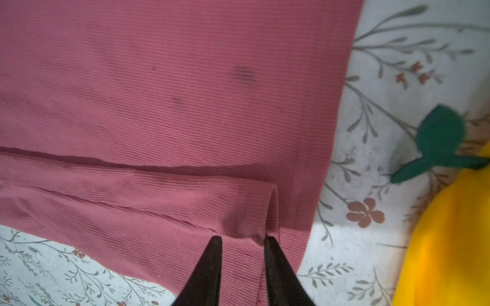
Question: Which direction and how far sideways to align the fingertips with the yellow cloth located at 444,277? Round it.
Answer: It comes to 10 cm to the right.

